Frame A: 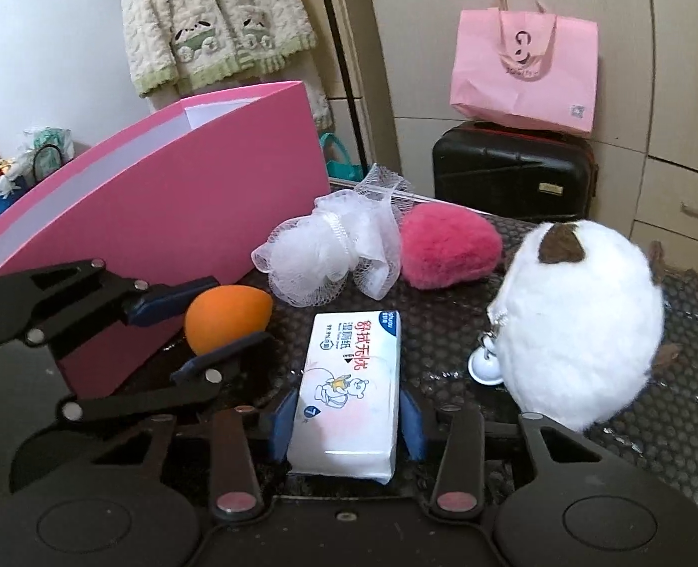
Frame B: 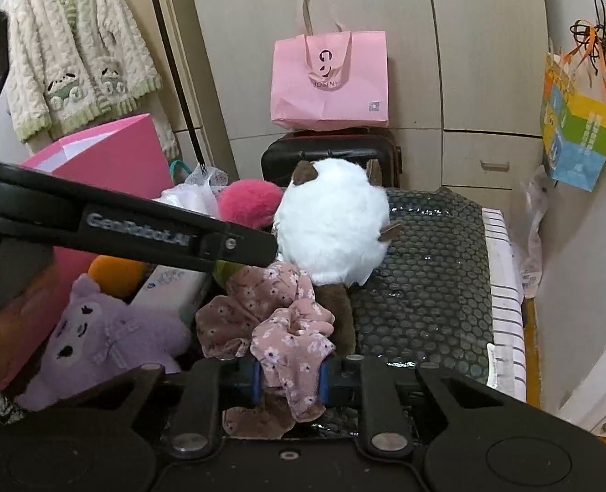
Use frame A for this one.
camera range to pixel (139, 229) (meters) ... 0.187
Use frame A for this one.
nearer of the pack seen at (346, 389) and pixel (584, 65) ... pack seen at (346, 389)
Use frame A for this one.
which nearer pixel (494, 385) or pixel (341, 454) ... pixel (341, 454)
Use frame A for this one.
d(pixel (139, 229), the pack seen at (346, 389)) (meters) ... 0.146
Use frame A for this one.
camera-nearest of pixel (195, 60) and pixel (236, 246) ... pixel (236, 246)
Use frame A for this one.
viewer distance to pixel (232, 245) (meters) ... 0.245
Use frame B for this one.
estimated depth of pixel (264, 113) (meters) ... 1.030
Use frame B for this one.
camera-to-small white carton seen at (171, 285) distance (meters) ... 0.218
